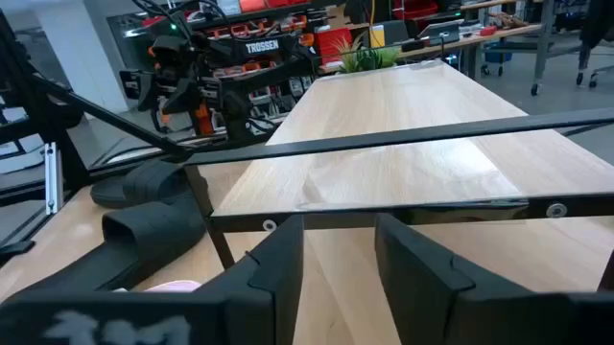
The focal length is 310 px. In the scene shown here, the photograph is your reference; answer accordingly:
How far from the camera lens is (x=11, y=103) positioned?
0.606 metres

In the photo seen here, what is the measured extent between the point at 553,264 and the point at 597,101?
3514 millimetres

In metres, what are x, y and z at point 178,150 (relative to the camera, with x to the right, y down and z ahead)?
(-0.307, -0.056, 0.734)

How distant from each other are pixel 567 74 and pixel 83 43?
6.267 metres

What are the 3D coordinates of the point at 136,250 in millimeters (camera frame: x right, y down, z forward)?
(-204, 90, 367)

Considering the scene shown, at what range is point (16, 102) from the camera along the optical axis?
1.984ft

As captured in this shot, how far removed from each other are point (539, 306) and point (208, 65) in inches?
27.24

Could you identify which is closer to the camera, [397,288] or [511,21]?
[397,288]

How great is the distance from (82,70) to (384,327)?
551.3cm

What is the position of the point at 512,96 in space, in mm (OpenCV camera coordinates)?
(2181, -837, 3290)

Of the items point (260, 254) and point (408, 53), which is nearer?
point (260, 254)

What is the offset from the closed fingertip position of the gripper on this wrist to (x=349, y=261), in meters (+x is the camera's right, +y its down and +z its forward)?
(0.032, 0.071, 0.211)

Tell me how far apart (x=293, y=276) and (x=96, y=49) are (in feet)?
18.226

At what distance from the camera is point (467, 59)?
2.786 metres

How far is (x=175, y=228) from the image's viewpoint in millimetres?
383

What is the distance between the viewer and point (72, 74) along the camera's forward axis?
14.277 feet

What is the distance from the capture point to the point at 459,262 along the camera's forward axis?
0.070m

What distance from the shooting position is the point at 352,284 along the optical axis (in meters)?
0.292

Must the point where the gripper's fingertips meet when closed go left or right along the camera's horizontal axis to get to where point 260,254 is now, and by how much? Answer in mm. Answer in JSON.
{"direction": "left", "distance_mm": 22}

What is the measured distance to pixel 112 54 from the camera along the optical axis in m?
4.472

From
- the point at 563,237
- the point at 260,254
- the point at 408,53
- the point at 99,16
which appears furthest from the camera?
the point at 99,16

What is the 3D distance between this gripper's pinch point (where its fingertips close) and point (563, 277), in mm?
255

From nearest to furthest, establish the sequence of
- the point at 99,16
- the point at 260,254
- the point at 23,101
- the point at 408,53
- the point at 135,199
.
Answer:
the point at 260,254, the point at 135,199, the point at 23,101, the point at 408,53, the point at 99,16

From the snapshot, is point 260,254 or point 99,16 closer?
point 260,254

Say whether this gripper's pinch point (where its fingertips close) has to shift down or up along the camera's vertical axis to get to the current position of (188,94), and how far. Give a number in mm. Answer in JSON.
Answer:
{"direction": "up", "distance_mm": 161}

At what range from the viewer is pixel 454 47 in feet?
7.694

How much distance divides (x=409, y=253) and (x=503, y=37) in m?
3.051
